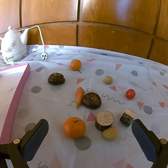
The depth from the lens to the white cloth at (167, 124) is 19.2 cm.
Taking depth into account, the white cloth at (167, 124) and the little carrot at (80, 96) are 23.8 cm apart.
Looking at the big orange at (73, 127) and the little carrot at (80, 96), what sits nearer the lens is the big orange.
